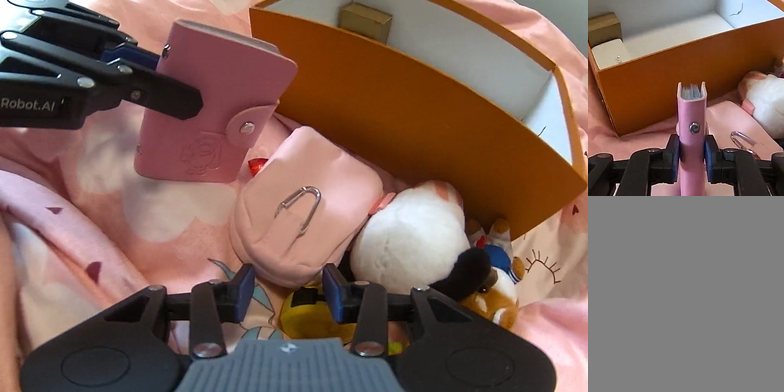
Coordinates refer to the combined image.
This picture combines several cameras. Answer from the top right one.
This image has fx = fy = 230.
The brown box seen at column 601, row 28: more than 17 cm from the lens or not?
yes

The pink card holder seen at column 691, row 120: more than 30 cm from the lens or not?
no

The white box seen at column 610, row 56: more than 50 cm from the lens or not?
no

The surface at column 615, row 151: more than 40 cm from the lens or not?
no

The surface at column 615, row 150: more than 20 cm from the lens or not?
yes

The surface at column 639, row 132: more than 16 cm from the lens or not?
yes

